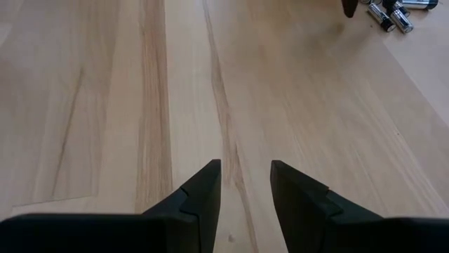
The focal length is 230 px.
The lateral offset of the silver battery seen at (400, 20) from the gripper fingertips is 185 millimetres to the right.
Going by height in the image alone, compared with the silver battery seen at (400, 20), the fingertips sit lower.
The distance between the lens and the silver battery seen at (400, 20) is 252 millimetres.
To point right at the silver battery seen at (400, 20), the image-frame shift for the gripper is up.
